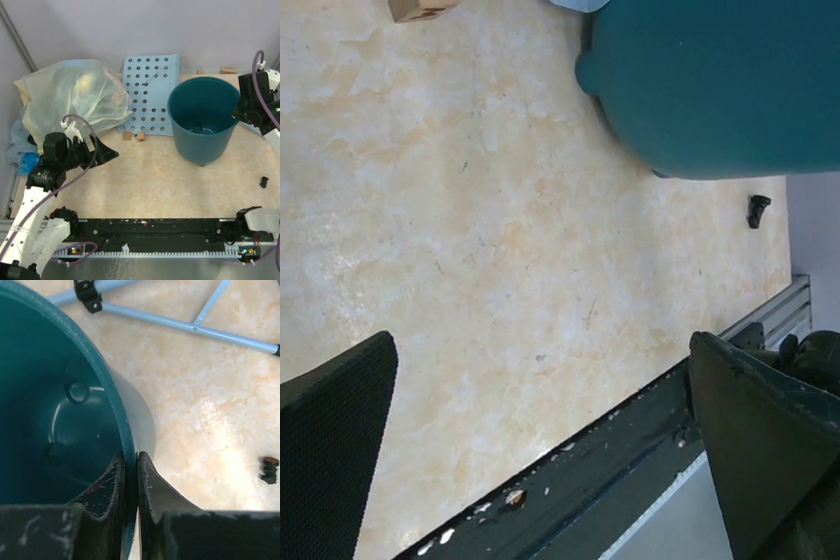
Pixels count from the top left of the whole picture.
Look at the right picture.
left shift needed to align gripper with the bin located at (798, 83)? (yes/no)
no

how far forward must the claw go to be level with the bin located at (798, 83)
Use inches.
8 in

